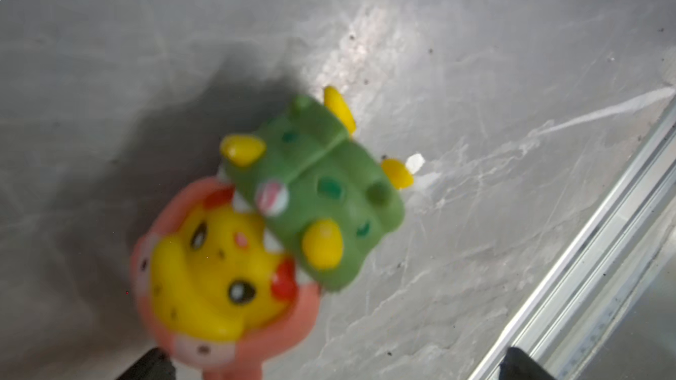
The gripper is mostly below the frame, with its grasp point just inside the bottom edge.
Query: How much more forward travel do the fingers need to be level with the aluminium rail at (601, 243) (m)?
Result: I'd say 0.105 m.
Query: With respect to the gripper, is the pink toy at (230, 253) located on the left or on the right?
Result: My answer: left.
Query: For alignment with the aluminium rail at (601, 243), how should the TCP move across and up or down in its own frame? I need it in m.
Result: Aligning the claw with the aluminium rail at (601, 243) in the gripper frame takes 0.164 m to the right and 0.042 m down.
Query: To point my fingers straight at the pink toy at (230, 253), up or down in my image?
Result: Head up to aim at the pink toy at (230, 253).
